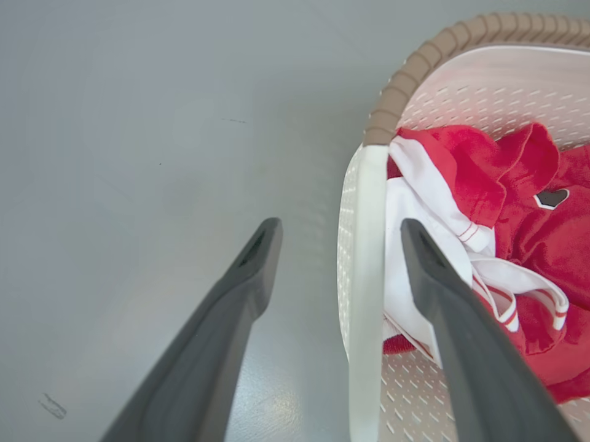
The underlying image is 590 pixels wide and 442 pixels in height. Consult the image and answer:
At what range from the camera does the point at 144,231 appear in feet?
0.81

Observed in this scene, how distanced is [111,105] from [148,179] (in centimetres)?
6.0

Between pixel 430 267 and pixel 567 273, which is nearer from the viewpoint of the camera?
pixel 430 267

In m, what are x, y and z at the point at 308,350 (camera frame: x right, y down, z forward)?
(0.010, 0.095, 0.223)

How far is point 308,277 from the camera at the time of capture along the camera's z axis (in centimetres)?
22.2

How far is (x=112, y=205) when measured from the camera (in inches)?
9.76

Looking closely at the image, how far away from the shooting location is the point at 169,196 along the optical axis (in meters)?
0.24

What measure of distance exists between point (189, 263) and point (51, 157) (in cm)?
13.2

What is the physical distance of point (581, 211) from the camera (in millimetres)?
179

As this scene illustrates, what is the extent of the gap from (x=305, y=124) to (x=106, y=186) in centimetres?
16.1

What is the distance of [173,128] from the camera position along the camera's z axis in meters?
0.23

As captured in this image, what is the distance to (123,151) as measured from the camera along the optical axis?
23.9 cm

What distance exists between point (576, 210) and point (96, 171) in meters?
0.35

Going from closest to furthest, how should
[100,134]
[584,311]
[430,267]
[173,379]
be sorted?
[173,379]
[430,267]
[584,311]
[100,134]

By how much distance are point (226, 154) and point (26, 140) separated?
154 mm

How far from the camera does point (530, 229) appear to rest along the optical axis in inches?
7.32

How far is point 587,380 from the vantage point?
0.582 feet

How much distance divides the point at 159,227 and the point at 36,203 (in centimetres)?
9.5

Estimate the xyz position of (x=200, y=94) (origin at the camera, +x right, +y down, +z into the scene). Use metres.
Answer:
(-0.069, -0.093, 0.227)

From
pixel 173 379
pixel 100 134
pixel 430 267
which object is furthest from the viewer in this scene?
pixel 100 134

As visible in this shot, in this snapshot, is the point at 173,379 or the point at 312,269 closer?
the point at 173,379

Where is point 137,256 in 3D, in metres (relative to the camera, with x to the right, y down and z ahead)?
(-0.120, 0.027, 0.247)

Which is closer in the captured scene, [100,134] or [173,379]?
[173,379]
